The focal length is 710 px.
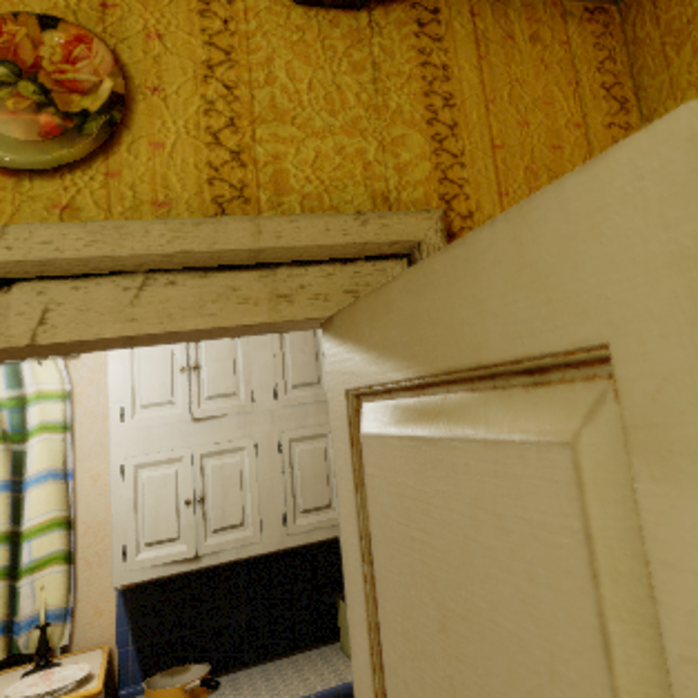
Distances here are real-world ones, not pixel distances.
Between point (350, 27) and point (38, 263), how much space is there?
777mm

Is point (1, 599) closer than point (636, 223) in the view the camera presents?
No

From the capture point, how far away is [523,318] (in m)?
0.66

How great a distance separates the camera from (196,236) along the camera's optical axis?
4.27 feet

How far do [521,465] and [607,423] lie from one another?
0.14 m

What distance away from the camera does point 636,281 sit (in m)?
0.49

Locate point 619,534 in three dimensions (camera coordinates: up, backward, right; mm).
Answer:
(-145, -579, 218)

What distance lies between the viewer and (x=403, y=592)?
3.64 ft

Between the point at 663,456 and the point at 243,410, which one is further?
the point at 243,410

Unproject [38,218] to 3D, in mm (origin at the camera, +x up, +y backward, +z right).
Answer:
(237, -1318, -524)

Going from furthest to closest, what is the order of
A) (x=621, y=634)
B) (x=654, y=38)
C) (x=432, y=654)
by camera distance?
(x=654, y=38) → (x=432, y=654) → (x=621, y=634)

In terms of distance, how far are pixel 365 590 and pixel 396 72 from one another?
103 cm

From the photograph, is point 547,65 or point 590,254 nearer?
point 590,254

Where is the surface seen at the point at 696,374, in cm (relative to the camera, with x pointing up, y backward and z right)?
(-2, -45, 23)

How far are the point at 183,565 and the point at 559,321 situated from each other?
10.0ft

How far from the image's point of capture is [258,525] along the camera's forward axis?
3.49 metres

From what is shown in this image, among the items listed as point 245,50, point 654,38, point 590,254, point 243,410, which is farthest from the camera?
point 243,410

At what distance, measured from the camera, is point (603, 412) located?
580 mm

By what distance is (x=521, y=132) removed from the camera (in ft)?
5.15

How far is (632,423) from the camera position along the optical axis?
0.52 meters

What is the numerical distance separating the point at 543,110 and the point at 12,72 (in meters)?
1.09

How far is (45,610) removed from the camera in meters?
3.65

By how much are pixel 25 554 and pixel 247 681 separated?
44.0 inches
